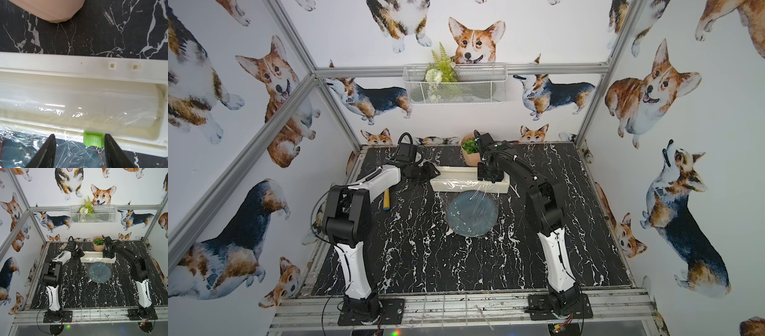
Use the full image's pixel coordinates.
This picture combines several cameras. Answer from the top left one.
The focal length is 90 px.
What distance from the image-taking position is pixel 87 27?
163 millimetres

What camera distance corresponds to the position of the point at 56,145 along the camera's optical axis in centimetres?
7.7

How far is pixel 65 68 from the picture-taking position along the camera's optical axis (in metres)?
0.096

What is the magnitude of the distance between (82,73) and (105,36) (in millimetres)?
102

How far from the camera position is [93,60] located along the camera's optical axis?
96 millimetres

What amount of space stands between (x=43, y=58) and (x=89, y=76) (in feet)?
0.165

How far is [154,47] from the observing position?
0.524 feet

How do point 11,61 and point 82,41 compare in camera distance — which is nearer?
point 11,61

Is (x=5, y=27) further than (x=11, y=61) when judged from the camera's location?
Yes

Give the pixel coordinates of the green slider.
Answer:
[93,139]

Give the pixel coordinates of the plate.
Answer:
(15, 152)

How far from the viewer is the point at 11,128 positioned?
0.412ft

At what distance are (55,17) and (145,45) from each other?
14.8 centimetres

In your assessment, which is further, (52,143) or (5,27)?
(5,27)

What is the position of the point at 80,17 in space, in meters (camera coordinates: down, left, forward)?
(-0.105, 0.007, 0.162)

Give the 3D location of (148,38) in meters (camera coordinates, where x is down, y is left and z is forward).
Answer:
(-0.069, -0.104, 0.159)

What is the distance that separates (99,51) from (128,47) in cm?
4.8

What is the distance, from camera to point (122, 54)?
16.5 cm

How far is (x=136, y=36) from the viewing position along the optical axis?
6.28 inches
